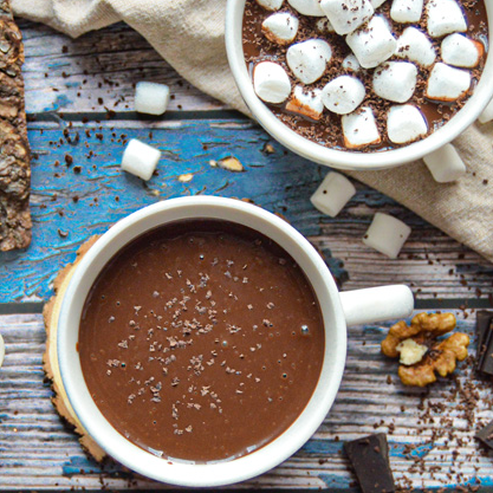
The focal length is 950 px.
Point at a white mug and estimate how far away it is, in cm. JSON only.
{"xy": [330, 312], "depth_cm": 35.4}
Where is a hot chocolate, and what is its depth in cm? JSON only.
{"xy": [201, 341], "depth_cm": 36.0}
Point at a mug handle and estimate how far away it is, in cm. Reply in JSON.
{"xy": [376, 304], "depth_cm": 34.8}
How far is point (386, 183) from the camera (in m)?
0.411
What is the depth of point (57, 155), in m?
0.423
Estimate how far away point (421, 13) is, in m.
0.368
